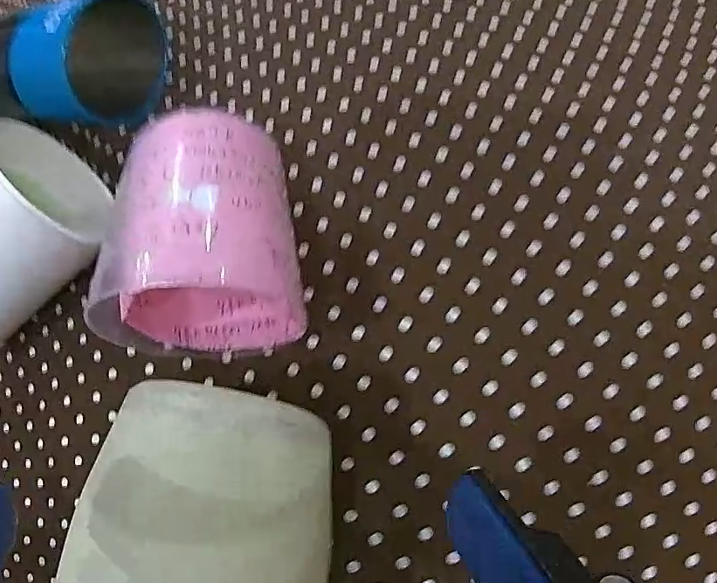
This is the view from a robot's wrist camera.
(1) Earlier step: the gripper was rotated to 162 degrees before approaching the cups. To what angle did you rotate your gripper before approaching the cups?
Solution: I rotated the gripper to 162 degrees.
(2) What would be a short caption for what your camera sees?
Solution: Cups on a dotted cloth
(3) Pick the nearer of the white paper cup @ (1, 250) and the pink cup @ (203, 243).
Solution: the pink cup
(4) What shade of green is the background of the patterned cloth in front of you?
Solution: It's brown, not green
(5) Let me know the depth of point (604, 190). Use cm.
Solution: 17.8 centimetres
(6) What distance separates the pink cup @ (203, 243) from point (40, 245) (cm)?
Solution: 7.5 centimetres
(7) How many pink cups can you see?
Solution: One
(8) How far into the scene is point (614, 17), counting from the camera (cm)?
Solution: 19.8 centimetres
